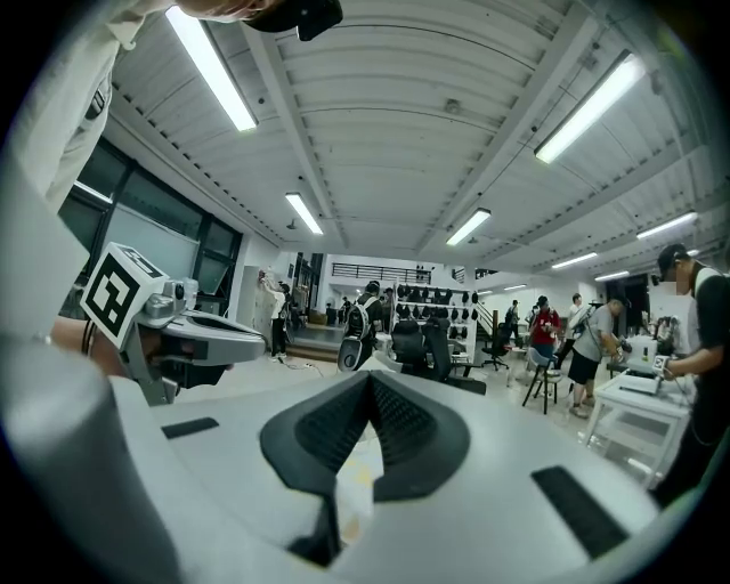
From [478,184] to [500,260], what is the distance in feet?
10.757

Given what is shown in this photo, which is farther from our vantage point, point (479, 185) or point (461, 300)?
point (461, 300)

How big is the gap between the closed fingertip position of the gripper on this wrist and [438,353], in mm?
1843

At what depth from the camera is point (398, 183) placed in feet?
6.712

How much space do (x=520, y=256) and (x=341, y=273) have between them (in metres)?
5.076

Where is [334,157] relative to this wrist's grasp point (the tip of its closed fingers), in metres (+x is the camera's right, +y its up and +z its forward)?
(-0.424, 1.545, 1.579)

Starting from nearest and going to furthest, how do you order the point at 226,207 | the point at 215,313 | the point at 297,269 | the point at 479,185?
the point at 479,185 < the point at 226,207 < the point at 215,313 < the point at 297,269

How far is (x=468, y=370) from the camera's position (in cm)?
174.1

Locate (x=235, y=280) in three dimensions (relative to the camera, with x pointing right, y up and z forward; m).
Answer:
(-2.873, 0.143, 3.049)

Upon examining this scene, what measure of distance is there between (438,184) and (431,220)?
95.5 centimetres

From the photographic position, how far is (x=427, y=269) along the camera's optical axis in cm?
563.0

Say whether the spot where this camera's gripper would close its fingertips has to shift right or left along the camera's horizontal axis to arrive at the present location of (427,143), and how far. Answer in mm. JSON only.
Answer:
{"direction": "right", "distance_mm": 559}

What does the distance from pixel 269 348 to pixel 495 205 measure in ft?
16.789

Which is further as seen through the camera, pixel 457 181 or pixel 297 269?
pixel 297 269

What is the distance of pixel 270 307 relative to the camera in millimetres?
3572

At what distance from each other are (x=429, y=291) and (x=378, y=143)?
3094mm

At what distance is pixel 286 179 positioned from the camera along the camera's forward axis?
2.038 metres

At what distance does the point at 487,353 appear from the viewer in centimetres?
345.5

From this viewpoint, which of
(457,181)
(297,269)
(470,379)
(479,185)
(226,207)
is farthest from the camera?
(297,269)

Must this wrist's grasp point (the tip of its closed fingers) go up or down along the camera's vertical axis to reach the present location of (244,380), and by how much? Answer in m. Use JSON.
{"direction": "down", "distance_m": 1.267}

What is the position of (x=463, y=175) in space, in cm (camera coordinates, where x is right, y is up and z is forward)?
(110.6, 135.2, 171.1)

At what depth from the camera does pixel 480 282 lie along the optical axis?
17.014ft

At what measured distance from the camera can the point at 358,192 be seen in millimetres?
2313

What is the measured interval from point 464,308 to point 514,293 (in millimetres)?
2527

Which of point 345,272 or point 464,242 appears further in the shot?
point 345,272

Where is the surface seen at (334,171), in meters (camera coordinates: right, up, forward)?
(-0.474, 1.465, 1.913)

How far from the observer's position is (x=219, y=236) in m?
2.764
